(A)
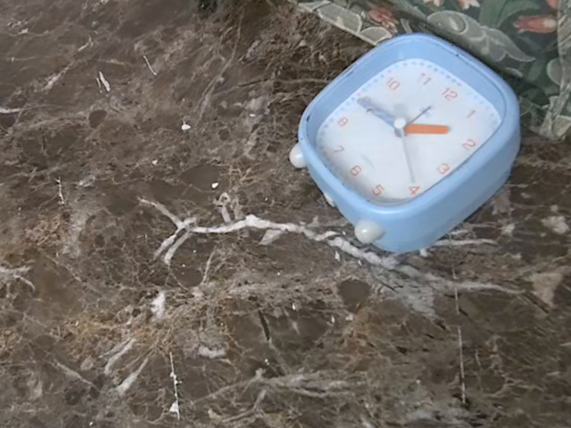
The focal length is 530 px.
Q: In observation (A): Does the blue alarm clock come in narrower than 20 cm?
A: yes
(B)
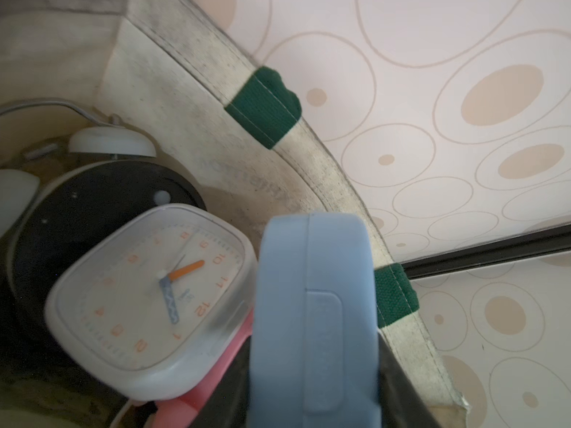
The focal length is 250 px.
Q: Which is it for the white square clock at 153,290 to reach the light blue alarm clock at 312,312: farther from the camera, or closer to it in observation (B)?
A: closer
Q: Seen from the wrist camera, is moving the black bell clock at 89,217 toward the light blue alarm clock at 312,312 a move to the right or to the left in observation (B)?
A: right
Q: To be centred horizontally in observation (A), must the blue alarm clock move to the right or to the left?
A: left
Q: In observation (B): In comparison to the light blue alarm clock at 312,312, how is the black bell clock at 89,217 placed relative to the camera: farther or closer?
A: farther
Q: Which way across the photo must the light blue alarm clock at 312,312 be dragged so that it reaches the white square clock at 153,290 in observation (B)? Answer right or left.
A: left
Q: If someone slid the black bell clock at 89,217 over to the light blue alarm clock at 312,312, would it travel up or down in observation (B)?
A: down
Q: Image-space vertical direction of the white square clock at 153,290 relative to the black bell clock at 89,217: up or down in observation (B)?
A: down
